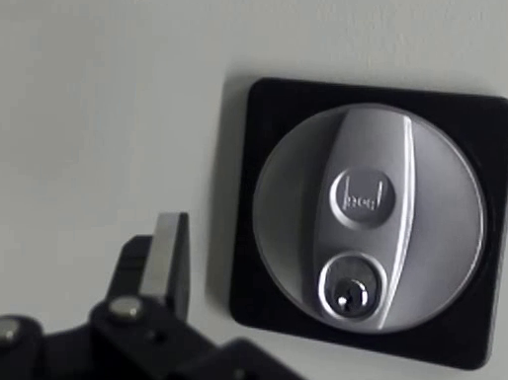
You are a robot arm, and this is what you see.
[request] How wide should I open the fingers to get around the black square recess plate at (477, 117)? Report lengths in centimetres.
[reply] about 8.6 cm
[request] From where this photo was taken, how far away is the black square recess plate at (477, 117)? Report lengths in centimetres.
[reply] about 20.9 cm
